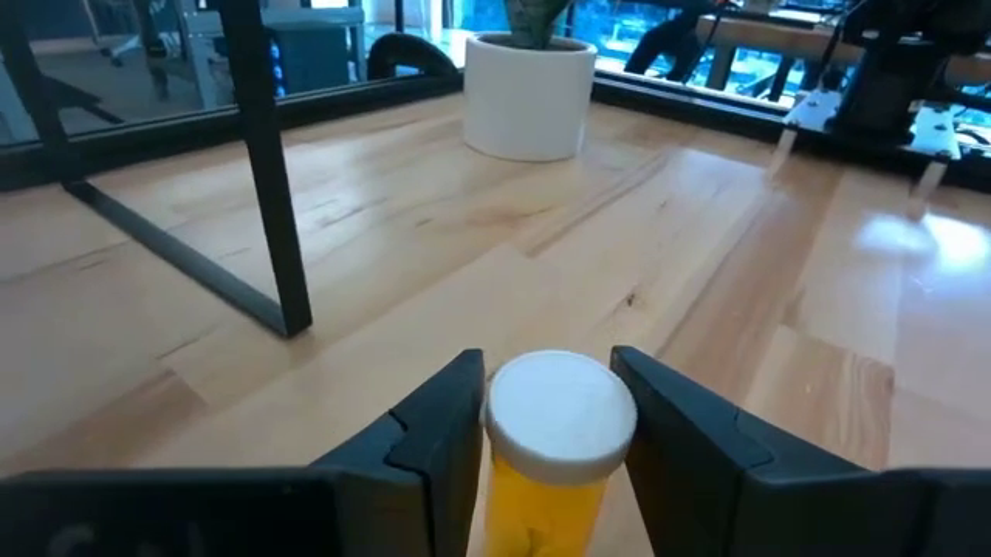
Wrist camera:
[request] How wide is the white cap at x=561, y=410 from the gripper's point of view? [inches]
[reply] 1.0 inches
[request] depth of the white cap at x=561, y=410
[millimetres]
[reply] 85 millimetres
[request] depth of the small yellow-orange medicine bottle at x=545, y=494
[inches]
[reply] 3.3 inches
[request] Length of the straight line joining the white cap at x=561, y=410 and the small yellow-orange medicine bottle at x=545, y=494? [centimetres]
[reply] 1.4 centimetres
